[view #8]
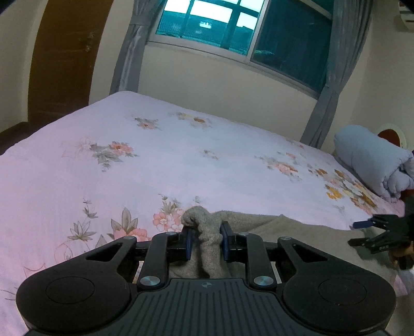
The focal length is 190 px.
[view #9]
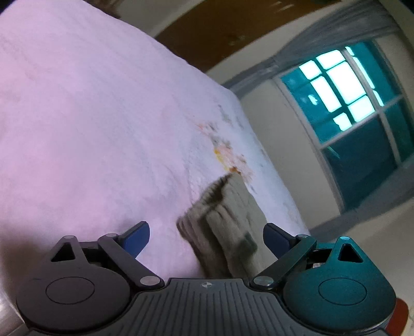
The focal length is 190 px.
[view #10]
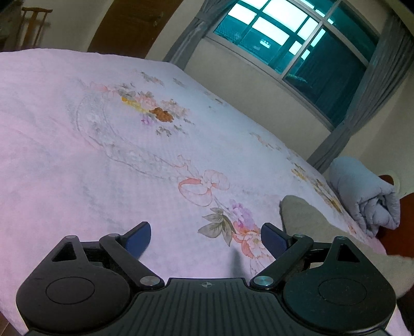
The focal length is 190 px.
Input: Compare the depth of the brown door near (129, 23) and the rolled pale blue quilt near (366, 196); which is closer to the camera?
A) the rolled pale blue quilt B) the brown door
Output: A
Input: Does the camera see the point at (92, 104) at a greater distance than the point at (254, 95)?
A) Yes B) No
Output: B
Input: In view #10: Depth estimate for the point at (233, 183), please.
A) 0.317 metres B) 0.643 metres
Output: A
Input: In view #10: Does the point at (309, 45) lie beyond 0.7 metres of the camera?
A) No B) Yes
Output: B
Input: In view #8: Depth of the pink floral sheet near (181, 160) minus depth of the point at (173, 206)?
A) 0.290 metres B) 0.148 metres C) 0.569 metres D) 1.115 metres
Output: B
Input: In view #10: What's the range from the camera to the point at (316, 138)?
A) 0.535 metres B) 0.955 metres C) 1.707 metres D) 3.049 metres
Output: C
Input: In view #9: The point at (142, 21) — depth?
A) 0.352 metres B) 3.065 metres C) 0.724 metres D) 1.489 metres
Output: D
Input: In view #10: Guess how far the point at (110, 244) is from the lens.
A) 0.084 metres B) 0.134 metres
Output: A
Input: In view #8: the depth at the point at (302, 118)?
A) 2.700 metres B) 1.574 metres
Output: B
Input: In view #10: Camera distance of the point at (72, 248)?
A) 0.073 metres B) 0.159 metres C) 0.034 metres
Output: A
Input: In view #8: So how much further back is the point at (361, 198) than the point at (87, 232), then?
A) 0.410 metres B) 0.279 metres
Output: A
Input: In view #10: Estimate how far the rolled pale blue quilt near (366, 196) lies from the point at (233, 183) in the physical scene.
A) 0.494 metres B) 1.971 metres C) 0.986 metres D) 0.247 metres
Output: C
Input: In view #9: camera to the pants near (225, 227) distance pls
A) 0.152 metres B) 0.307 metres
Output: A
